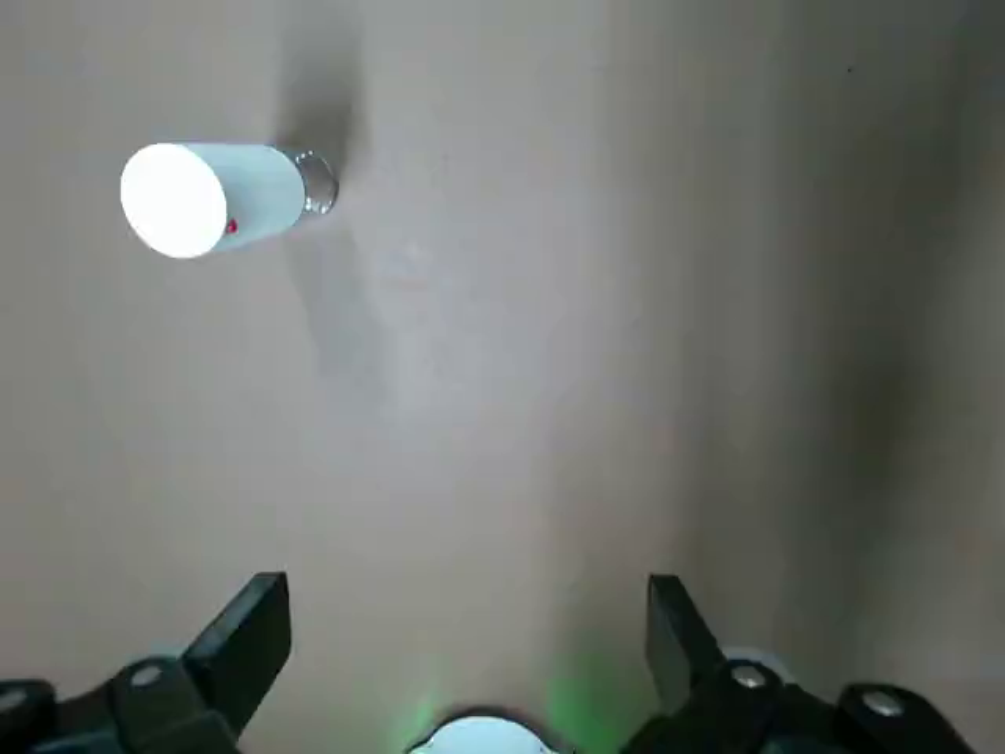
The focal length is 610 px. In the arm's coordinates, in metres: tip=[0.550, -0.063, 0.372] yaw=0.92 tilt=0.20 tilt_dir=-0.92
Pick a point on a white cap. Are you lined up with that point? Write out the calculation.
White cap: at (173, 192)
Spot straight below the gripper: (527, 303)
Offset right in the picture ≈ -0.183 m
Offset up in the picture ≈ 0.095 m
Picture right, in the arm's axes = (cos(yaw), sin(yaw)) = (cos(0.92), sin(0.92)) = (0.606, 0.796)
Picture up, in the arm's axes = (-sin(yaw), cos(yaw)) = (-0.796, 0.606)
Move = offset right × picture right + offset up × picture up = -0.183 × (0.606, 0.796) + 0.095 × (-0.796, 0.606) = (-0.187, -0.088) m
Goal = tip + move = (0.550, -0.063) + (-0.187, -0.088) = (0.363, -0.151) m
Length of the move = √((-0.187)² + (-0.088)²) = 0.207 m
Lined up (within 0.02 m)? 0.207 ≥ 0.02, so no
